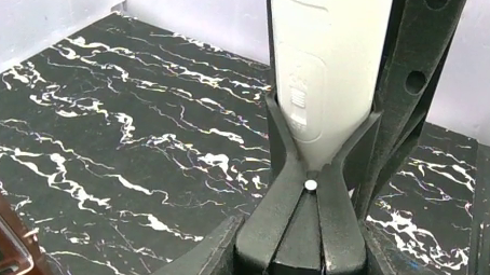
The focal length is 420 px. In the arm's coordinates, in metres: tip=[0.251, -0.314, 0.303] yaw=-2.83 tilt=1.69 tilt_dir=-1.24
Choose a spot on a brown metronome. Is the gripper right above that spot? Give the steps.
Brown metronome: at (8, 264)
Spot straight below the gripper: (300, 228)
Offset right in the image ≈ -0.209 m
Offset up in the image ≈ 0.104 m, ignoring height (the point only appears below the landing spot because of the viewpoint)
Image right, in the arm's axes = (cos(yaw), sin(yaw)) = (cos(-2.83), sin(-2.83)) = (-0.952, -0.307)
Image up, in the arm's axes = (-sin(yaw), cos(yaw)) = (0.307, -0.952)
Move = offset right × image right + offset up × image up = -0.209 × (-0.952, -0.307) + 0.104 × (0.307, -0.952) = (0.231, -0.035) m
New position = tip + move = (0.251, -0.314) + (0.231, -0.035) = (0.482, -0.349) m
Distance to move = √(0.231² + (-0.035)²) = 0.234 m
Lined up (within 0.02 m)? 0.234 ≥ 0.02, so no
